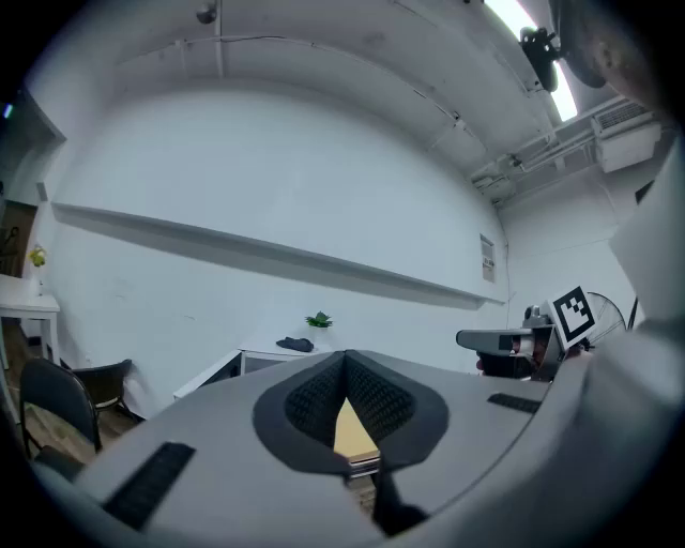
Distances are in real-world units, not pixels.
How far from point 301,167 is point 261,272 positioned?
2.295ft

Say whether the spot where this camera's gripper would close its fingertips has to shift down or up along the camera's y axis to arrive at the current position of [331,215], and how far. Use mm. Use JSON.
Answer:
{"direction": "up", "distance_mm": 399}

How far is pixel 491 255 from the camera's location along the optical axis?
167.7cm

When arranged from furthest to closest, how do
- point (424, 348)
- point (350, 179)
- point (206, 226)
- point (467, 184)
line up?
point (467, 184) > point (424, 348) > point (350, 179) > point (206, 226)

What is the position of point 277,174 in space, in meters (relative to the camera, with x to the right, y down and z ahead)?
(-0.390, -0.592, 0.840)

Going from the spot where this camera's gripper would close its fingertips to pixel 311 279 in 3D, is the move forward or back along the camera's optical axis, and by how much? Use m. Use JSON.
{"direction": "forward", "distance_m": 0.886}

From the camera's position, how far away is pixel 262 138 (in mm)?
829

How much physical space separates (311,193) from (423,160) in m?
1.299

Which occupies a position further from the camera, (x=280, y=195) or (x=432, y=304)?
(x=432, y=304)

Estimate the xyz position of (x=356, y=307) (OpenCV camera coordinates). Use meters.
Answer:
(0.094, 0.230, 1.074)

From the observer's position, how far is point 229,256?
84.3 centimetres

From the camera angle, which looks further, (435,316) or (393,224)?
(435,316)

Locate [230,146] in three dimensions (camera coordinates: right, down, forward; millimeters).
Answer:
(-724, -825, 752)

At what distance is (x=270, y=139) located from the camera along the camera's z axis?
0.846 meters

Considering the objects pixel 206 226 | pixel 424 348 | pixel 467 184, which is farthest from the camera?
pixel 467 184

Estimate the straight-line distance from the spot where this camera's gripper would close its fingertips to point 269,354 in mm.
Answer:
634

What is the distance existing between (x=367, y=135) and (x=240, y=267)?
4.732 ft

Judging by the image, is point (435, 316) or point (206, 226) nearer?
point (206, 226)

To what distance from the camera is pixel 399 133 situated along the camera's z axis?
1303 mm

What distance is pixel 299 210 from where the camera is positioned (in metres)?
0.861

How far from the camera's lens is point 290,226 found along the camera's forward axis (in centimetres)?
83.3

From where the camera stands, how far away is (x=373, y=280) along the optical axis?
1.137 m

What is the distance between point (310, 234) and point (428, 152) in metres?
1.696

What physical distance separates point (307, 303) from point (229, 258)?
0.546 metres

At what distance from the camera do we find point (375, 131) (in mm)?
1179

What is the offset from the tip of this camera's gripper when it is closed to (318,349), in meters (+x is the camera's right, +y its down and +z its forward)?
(-0.128, 0.315, 0.629)

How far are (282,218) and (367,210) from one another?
1.785 ft
